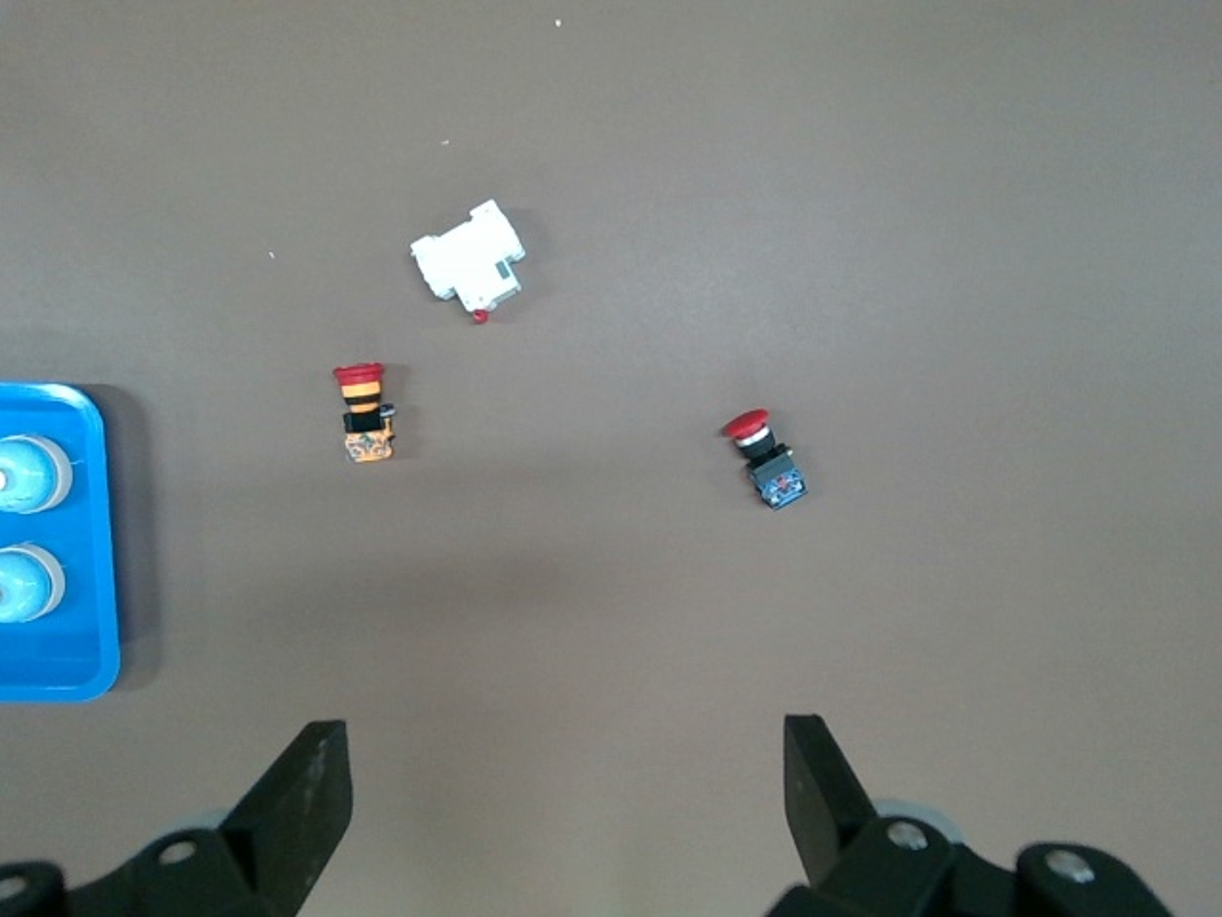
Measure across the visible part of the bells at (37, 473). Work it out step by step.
Real span: about 6.0 cm
Opposite edges: (37, 436), (37, 511)
Span in the image = 511 - 436 = 75 px
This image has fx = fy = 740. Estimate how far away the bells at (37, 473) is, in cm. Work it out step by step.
Depth = focal length * real span / span in the image = 740 * 6.0 / 75 = 59.2 cm
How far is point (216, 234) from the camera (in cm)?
59.2
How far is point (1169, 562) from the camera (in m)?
0.643
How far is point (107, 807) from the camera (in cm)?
65.3
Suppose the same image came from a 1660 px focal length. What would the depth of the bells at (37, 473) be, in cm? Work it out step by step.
Depth = focal length * real span / span in the image = 1660 * 6.0 / 75 = 132.8 cm
